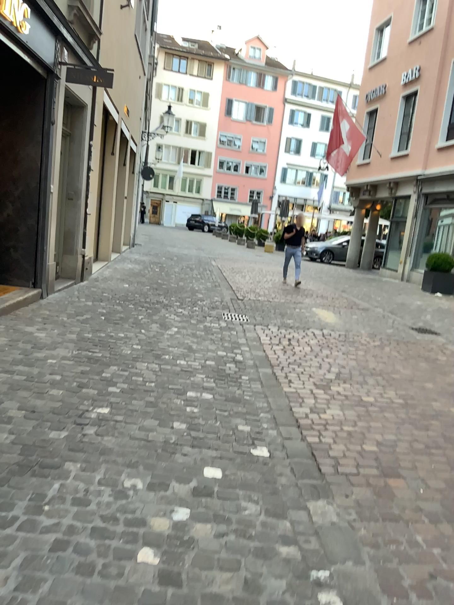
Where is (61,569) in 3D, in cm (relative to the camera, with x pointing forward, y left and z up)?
(175, 57, -95)

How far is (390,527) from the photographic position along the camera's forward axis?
2.29 metres

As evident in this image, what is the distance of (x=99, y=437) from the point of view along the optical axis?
280 cm

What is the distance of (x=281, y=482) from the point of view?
2.64 m

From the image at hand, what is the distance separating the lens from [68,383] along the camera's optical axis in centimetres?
353

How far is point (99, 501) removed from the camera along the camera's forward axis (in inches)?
86.3

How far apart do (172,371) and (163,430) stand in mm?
1166

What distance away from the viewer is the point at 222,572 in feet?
6.19

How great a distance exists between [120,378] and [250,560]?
208 centimetres

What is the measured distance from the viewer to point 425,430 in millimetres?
3354

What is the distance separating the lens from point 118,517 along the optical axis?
82.7 inches

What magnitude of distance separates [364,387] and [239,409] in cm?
132

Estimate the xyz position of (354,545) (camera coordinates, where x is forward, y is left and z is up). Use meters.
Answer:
(2.13, -0.54, -1.06)

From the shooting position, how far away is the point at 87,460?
2.52 meters

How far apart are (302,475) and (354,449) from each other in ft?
1.74

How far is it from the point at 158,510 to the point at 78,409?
1.14 m

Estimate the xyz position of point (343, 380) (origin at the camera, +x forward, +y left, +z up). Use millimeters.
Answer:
(4523, -1048, -760)
